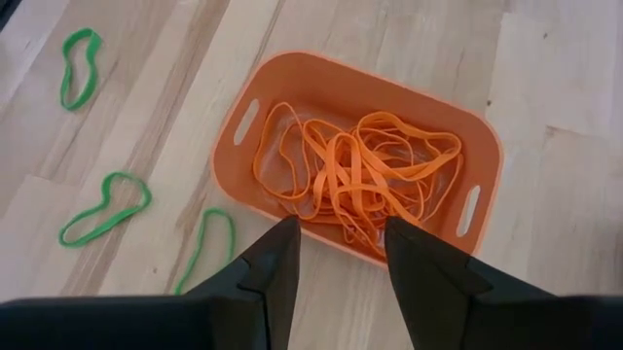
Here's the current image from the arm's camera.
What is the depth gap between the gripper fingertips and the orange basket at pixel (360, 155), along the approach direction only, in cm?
9.7 centimeters
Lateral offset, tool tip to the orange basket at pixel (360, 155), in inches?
0.8 inches right
